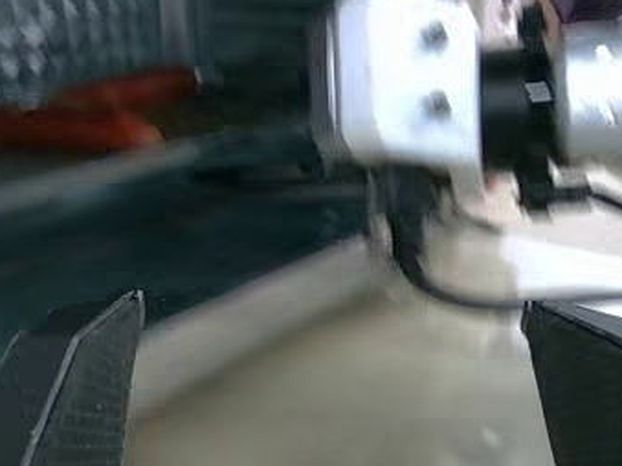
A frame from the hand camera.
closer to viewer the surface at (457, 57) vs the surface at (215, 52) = surface at (457, 57)
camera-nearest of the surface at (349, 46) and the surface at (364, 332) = surface at (349, 46)
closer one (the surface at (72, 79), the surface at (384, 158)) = surface at (384, 158)
